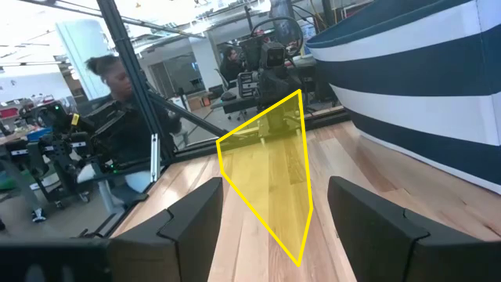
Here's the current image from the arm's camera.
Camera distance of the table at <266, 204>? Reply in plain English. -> 46 cm, roughly.
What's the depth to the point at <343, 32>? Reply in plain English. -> About 56 cm from the camera.
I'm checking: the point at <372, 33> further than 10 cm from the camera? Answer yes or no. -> yes
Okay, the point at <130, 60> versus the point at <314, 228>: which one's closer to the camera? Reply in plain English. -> That would be the point at <314, 228>.
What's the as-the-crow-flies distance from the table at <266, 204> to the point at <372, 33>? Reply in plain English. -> It comes to 31 cm.
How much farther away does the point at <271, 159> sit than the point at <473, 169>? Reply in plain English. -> Looks like 30 cm.
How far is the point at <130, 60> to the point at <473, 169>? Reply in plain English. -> About 80 cm.
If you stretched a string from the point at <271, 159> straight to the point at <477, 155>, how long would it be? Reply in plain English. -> ~40 cm
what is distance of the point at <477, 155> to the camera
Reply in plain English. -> Roughly 31 cm from the viewpoint.
